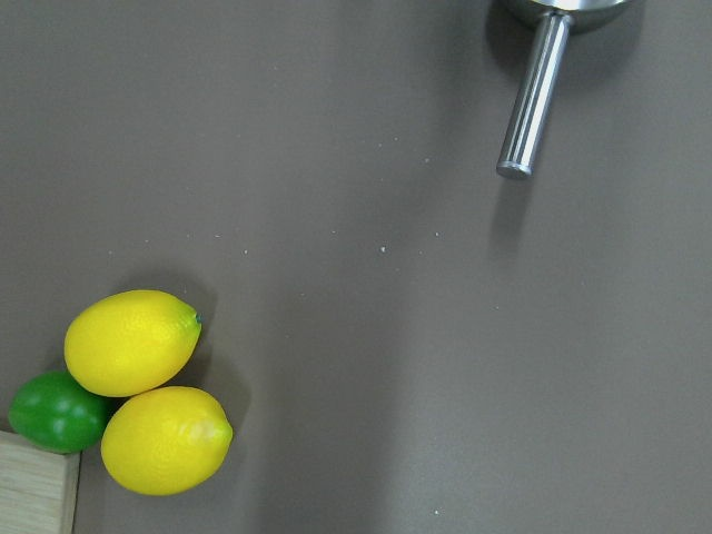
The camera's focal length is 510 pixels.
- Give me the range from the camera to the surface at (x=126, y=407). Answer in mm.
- Along the camera's viewing axis, the surface at (x=126, y=407) is 325 mm out.
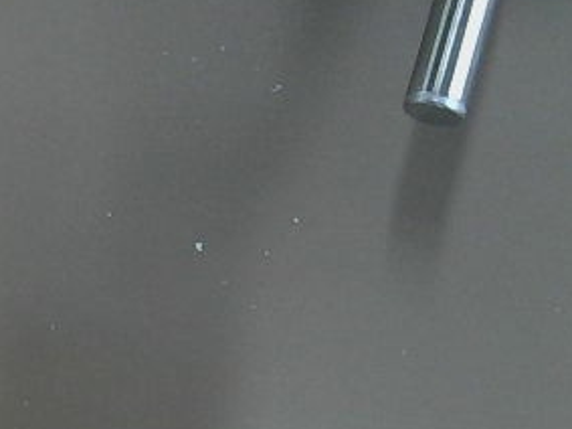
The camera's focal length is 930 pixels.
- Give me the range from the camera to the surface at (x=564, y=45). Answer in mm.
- Along the camera's viewing axis, the surface at (x=564, y=45) is 352 mm out.
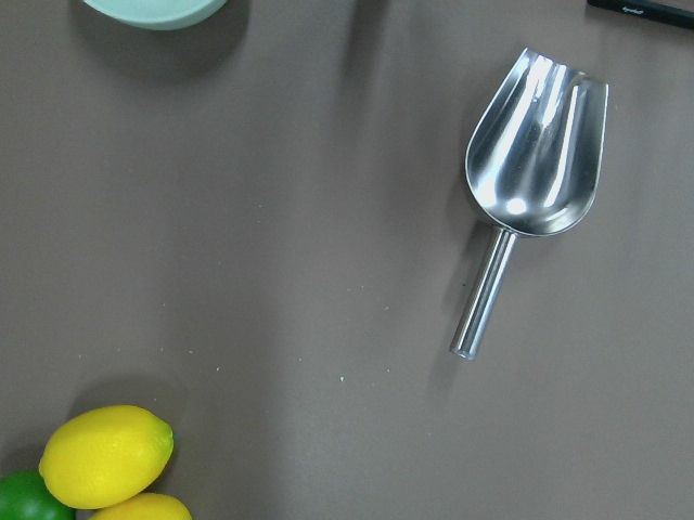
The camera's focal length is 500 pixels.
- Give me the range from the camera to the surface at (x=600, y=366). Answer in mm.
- Along the camera's viewing axis, the surface at (x=600, y=366) is 401 mm out.
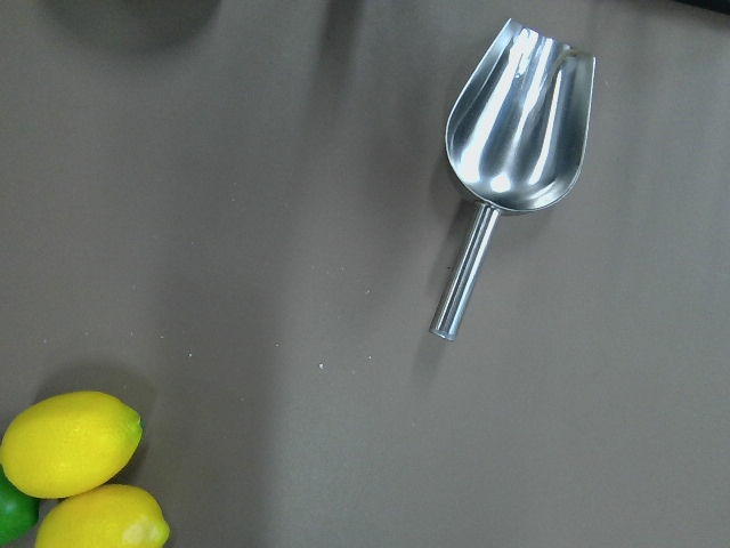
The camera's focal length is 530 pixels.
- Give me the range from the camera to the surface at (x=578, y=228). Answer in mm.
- Along the camera's viewing axis, the surface at (x=578, y=228) is 402 mm out.
